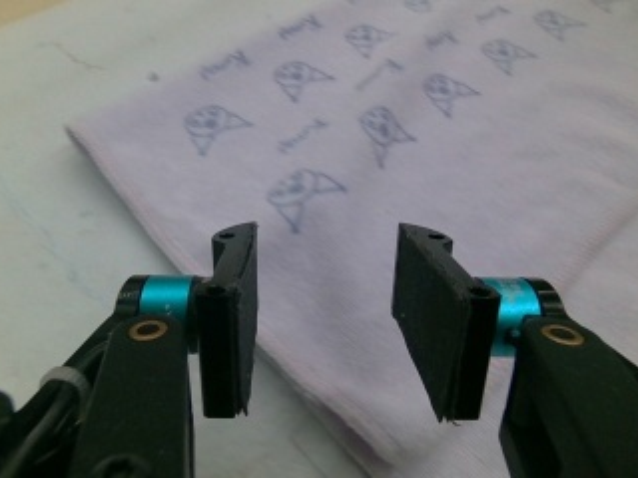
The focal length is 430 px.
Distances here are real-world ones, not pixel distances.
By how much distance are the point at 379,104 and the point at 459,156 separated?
0.047 m

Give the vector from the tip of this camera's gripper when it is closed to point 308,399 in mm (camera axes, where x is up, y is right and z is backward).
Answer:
(-45, -4, -28)

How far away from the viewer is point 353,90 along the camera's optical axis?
223 millimetres

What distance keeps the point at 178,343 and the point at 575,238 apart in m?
0.174

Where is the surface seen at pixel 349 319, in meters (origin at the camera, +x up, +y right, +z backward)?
(-0.029, 0.011, -0.158)

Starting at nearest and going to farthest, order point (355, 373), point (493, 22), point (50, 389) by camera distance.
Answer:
1. point (50, 389)
2. point (355, 373)
3. point (493, 22)

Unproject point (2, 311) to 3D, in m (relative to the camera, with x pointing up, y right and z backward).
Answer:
(-0.026, -0.112, -0.144)

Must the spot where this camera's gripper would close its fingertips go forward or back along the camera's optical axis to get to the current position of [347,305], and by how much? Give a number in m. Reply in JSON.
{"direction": "forward", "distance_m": 0.047}

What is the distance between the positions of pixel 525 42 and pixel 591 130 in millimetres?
70

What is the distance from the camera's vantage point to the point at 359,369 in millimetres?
149

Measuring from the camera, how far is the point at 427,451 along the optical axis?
0.138 meters

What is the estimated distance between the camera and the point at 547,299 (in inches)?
3.30

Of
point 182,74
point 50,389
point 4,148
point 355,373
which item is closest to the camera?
point 50,389

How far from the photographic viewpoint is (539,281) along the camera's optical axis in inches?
3.46

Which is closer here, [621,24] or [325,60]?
[325,60]

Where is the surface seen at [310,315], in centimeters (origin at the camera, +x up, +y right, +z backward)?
(-2.8, -0.4, -15.7)

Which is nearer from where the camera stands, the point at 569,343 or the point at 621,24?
the point at 569,343

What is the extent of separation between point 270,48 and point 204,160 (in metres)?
0.088

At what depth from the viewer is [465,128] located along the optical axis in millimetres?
213

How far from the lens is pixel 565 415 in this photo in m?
0.059

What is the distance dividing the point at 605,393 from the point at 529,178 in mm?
157

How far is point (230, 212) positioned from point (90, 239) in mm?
56

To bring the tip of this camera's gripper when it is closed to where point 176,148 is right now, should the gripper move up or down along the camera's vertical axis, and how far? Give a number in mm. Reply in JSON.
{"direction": "up", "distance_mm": 49}

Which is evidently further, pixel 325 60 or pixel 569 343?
pixel 325 60

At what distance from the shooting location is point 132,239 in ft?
0.542

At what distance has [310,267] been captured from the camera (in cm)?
16.8

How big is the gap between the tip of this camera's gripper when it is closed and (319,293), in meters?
0.050
